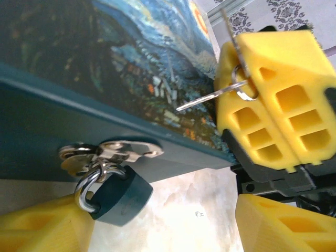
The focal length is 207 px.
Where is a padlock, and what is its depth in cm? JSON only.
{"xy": [122, 195], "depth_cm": 7.8}
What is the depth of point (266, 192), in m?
0.132
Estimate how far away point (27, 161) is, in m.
0.070
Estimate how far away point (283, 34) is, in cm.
8.5
